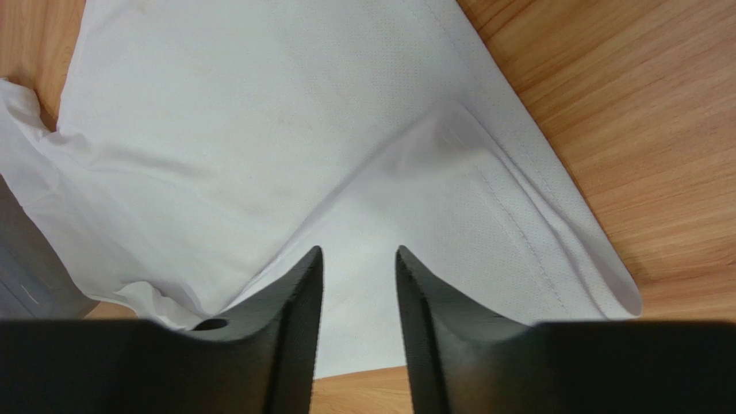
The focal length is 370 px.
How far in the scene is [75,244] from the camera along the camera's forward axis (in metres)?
0.48

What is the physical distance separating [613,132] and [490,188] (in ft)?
0.17

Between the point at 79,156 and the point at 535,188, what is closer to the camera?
the point at 535,188

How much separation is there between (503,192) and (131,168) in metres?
0.31

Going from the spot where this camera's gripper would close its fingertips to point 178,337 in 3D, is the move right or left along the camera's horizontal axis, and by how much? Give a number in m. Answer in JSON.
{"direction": "left", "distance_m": 0.020}

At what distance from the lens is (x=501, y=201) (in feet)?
0.56

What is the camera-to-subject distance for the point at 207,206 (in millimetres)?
295

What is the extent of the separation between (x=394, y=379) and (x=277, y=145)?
19.8 centimetres

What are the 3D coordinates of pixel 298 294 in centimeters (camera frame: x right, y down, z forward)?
(-1.6, 2.2, 9.4)

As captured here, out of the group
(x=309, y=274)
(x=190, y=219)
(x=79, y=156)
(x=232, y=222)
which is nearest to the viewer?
(x=309, y=274)

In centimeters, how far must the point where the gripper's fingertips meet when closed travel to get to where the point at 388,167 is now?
5.9

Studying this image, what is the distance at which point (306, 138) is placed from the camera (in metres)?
0.21

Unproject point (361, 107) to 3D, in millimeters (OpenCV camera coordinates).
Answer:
(-1, -48, 182)

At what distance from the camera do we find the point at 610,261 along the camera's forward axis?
16.1 centimetres

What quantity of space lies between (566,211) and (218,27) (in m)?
0.20

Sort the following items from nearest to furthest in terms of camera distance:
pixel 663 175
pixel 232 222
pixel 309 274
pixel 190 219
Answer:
pixel 309 274
pixel 663 175
pixel 232 222
pixel 190 219

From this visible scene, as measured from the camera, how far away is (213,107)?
234mm

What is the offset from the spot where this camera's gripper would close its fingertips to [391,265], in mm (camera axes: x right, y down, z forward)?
(18, 20, 78)

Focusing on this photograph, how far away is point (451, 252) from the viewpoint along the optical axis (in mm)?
200

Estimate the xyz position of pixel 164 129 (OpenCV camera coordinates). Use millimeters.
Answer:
(-146, -56, 271)

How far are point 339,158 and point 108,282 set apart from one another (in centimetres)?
48.6

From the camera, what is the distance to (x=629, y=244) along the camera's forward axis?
0.15 meters

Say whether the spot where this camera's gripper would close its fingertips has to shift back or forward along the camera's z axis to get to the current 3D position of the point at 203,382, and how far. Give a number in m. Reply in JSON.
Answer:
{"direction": "back", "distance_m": 0.103}

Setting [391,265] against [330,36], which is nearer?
[330,36]

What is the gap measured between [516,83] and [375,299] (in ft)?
0.53

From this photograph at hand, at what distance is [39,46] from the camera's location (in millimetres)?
295
